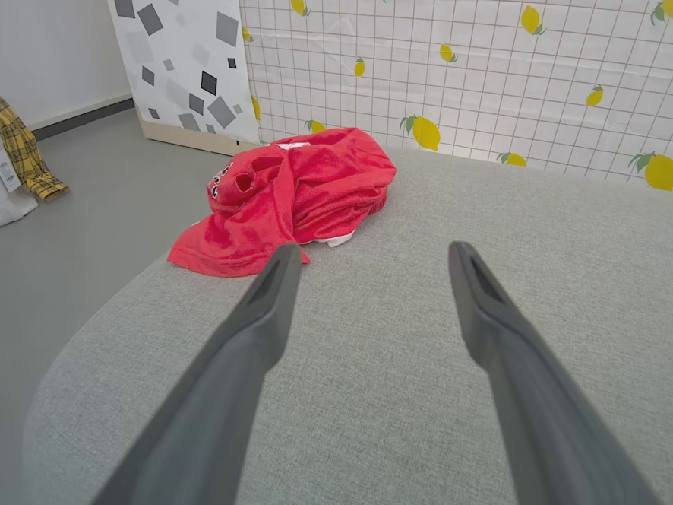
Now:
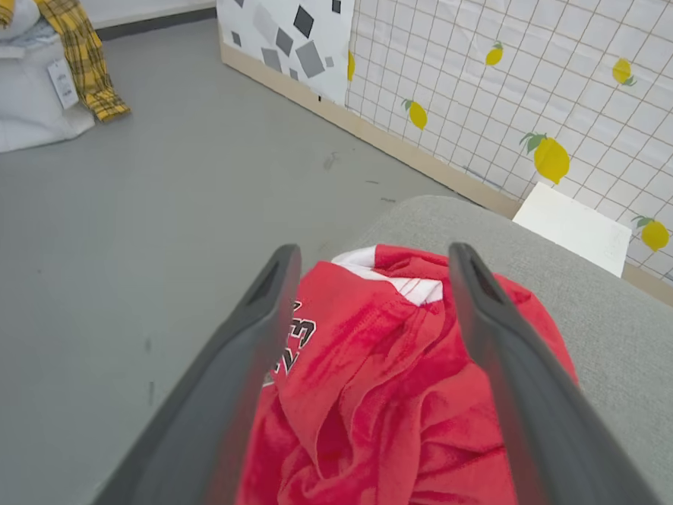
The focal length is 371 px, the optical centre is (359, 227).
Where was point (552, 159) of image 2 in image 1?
[426, 132]
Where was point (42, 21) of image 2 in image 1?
out of view
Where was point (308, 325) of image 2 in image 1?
[230, 163]
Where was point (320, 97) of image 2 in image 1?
[237, 141]
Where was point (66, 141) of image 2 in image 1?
[13, 223]
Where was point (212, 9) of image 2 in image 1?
[128, 99]
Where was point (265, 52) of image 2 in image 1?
[182, 117]
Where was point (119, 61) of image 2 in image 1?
[50, 155]
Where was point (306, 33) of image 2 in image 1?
[213, 92]
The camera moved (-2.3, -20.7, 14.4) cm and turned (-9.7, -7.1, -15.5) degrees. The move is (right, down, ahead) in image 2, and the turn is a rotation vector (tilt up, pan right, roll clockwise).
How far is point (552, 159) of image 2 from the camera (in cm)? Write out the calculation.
Same point in image 1: (426, 132)
Lens distortion: small
Corrected for the turn = (426, 132) rotated by (9.7, 7.1, 15.5) degrees = (514, 88)
Disparity in y = 88 − 159 = -71 px
Pixels from centre = 88 − 227 = -139 px
Depth = (focal length × move down − pixels from centre × move ahead) ÷ disparity = (371 × (-20.7) − (-139) × 14.4) ÷ (-71) = (-7679.7 − (-2001.6)) ÷ (-71) = -5678.1 ÷ (-71) = 80.0 cm
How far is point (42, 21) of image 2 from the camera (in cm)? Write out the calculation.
Same point in image 1: out of view, so can't triangulate
Depth ≈ 80.0 cm
